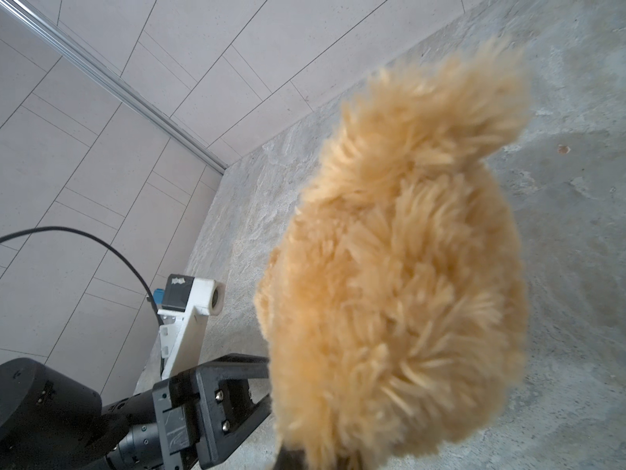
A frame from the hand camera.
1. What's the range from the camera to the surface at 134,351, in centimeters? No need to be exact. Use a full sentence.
Looking through the camera, the surface at 134,351 is about 66 centimeters away.
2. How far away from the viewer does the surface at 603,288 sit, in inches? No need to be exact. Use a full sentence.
Relative to the camera, the surface at 603,288 sits at a depth of 7 inches.
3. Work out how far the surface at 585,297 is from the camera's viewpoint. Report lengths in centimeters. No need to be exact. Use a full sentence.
The distance between the lens and the surface at 585,297 is 19 centimeters.
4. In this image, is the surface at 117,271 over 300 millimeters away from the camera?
Yes
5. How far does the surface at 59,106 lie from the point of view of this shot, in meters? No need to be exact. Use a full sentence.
Looking through the camera, the surface at 59,106 is about 0.65 meters away.
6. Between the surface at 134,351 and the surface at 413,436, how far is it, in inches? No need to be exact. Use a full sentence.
The distance from the surface at 413,436 to the surface at 134,351 is 32 inches.
